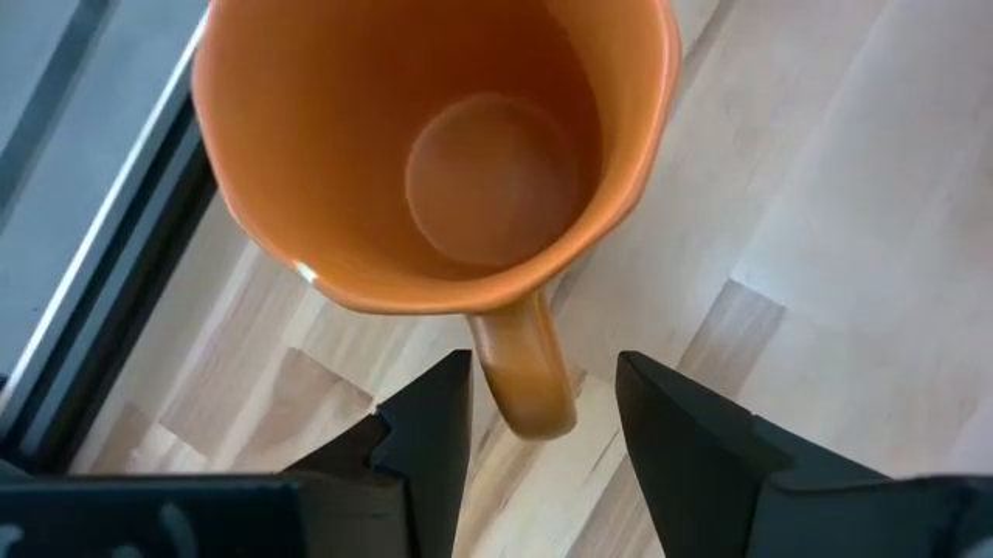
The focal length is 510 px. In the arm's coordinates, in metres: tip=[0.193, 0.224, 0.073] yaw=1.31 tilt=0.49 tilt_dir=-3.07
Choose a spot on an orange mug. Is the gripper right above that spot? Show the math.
Orange mug: pixel (442, 148)
Going straight down, the gripper lands at: (547, 371)
Error right in the image ≈ -0.035 m
Error up in the image ≈ 0.066 m
Image right, in the arm's axes = (cos(yaw), sin(yaw)) = (cos(1.31), sin(1.31)) = (0.258, 0.966)
Image up, in the arm's axes = (-sin(yaw), cos(yaw)) = (-0.966, 0.258)
Move = error right · image right + error up · image up = -0.035 · (0.258, 0.966) + 0.066 · (-0.966, 0.258) = (-0.073, -0.017) m
Target = tip + move = (0.193, 0.224) + (-0.073, -0.017) = (0.120, 0.207) m
Length of the move = √((-0.073)² + (-0.017)²) = 0.075 m
Lined up (within 0.02 m)? 0.075 ≥ 0.02, so no
